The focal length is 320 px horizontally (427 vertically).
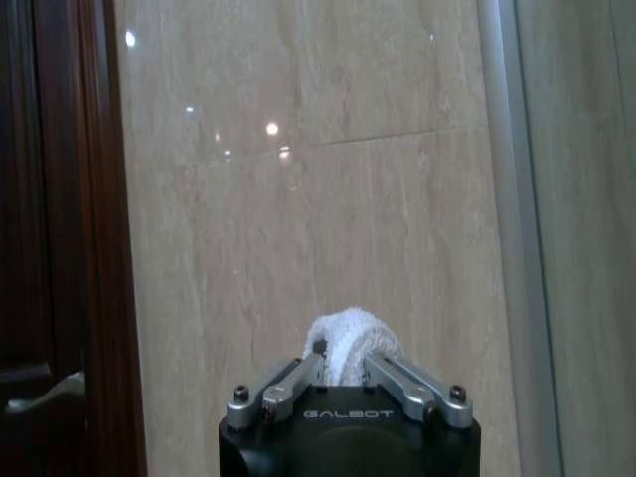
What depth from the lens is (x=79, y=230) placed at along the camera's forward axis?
0.424 metres

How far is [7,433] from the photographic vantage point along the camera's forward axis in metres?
0.502

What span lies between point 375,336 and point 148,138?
0.395 meters

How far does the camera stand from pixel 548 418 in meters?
0.383

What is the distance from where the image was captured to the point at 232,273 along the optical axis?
1.379 feet

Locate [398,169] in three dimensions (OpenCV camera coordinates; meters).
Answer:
(0.102, -0.074, 0.428)

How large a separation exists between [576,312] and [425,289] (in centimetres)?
17.1

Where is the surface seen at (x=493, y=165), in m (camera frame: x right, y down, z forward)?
(0.226, -0.078, 0.424)

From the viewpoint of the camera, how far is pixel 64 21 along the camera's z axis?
0.432m

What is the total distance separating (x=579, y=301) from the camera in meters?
0.380

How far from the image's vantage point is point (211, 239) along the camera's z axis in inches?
16.65

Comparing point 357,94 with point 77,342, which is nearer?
point 357,94

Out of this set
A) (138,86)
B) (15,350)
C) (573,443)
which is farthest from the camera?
(15,350)

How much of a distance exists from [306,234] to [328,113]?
126 millimetres

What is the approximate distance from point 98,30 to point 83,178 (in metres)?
0.149

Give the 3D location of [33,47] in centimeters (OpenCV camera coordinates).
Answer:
(-47.8, -24.4, 52.8)

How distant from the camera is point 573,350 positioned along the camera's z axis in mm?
368

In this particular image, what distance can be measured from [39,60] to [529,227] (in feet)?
2.506

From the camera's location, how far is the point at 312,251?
0.421 m

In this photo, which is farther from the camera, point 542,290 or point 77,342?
point 77,342

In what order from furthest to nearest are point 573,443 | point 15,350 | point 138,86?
point 15,350
point 138,86
point 573,443

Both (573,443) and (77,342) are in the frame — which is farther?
(77,342)

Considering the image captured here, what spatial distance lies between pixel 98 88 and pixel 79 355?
315 mm
